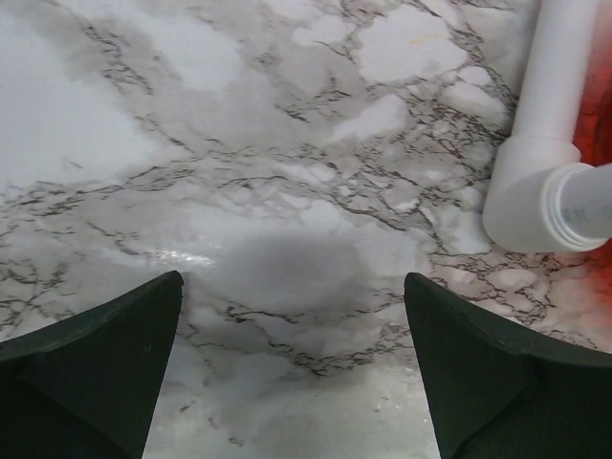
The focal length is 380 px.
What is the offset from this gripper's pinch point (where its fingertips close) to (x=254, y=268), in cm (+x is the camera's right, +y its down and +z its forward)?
(-1.7, -0.4, 1.7)

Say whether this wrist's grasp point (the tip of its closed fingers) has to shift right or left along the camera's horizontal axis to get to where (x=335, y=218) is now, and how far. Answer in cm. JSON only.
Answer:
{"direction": "right", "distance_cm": 1.9}

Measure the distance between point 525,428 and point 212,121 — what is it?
157mm

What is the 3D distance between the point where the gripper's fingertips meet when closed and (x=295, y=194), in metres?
0.04

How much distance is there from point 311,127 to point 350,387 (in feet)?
0.40

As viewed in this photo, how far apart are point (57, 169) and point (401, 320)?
0.16m

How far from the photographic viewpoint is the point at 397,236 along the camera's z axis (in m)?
0.18

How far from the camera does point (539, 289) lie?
0.613ft

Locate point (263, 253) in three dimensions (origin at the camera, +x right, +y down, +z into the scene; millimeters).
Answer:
(-20, 9, 167)

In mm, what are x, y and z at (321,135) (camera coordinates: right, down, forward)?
(6, -46, 176)

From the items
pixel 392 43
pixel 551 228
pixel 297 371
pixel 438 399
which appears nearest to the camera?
pixel 438 399

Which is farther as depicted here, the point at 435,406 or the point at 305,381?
the point at 305,381

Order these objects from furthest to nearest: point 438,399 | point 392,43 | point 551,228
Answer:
point 392,43 > point 551,228 > point 438,399

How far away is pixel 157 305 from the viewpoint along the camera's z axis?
125mm

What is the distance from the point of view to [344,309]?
17.1 cm

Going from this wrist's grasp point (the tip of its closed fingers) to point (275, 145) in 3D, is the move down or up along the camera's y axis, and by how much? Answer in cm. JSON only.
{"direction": "up", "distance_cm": 5.9}

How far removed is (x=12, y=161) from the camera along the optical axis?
154mm

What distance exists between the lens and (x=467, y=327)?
91 mm

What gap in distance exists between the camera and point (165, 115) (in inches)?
6.53

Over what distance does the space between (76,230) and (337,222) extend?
0.368 ft

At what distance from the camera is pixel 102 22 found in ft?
0.54

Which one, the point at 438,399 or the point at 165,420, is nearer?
the point at 438,399

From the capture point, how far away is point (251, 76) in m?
0.17

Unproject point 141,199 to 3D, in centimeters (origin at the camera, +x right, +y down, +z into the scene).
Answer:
(-7.3, -1.5, 16.1)

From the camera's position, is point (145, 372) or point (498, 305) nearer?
point (145, 372)

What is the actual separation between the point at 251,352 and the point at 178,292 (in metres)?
0.04

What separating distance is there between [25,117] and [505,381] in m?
0.20
